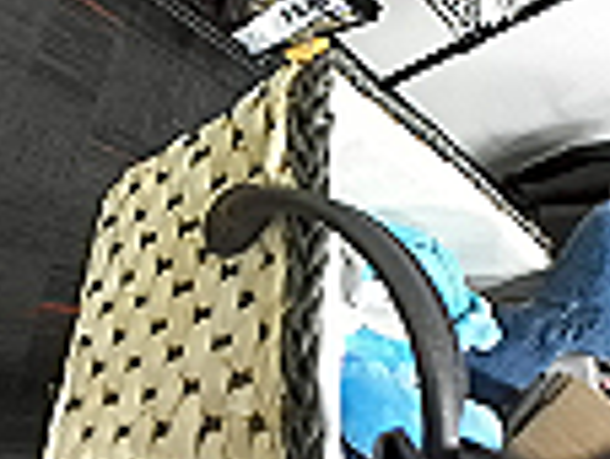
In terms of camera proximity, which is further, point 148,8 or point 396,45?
point 396,45

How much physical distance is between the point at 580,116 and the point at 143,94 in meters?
1.462

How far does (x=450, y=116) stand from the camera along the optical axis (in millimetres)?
1755

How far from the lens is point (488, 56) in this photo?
59.24 inches

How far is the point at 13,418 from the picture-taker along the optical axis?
737 millimetres

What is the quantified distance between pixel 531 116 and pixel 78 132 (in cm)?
147.3

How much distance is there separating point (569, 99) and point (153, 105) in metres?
1.355

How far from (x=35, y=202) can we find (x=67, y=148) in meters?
0.122

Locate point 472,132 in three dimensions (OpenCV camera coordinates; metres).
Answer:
(0.634, -0.367, 1.810)

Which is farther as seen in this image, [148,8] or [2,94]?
[148,8]

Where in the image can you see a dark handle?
[380,261]

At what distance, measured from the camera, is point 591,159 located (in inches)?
61.18

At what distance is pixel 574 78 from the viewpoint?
1537mm

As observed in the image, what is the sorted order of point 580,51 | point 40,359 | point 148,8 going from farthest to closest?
point 580,51 → point 148,8 → point 40,359

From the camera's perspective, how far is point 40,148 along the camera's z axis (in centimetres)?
86.7

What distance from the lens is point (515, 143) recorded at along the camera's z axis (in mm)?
1838

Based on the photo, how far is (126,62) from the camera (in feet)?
3.430

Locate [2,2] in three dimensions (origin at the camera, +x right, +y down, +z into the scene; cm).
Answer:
(-52.4, -39.4, 87.8)
